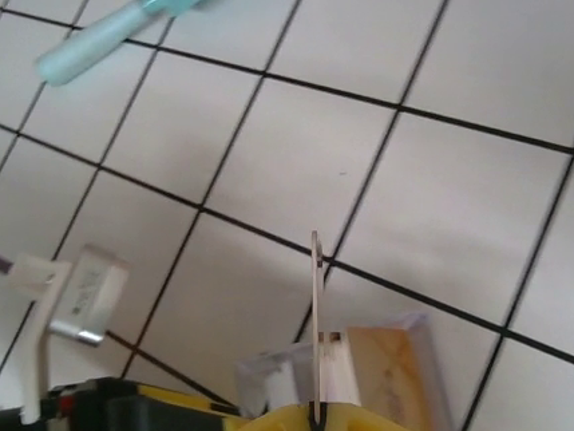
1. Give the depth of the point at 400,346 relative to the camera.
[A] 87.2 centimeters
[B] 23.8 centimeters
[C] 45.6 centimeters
[B]
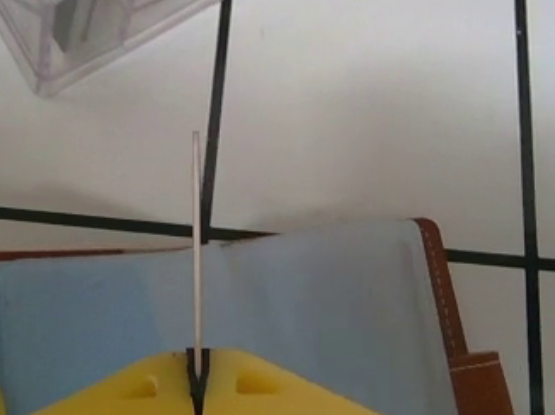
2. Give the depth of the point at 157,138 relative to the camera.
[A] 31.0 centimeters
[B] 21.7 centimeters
[B]
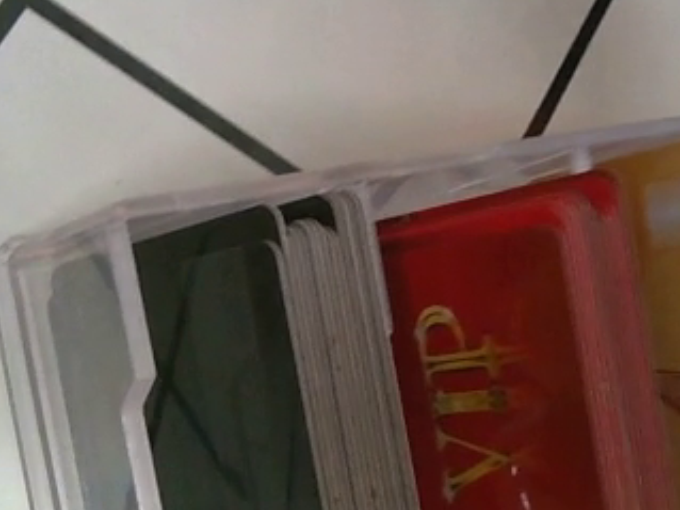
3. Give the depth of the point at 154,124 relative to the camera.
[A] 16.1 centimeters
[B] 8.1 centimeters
[A]
